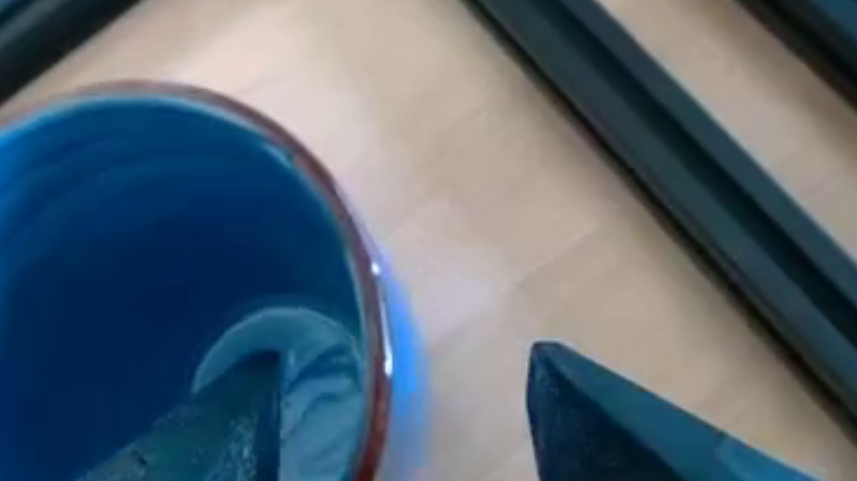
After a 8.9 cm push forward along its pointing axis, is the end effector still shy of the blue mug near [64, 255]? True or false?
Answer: False
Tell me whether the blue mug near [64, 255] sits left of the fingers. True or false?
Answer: True
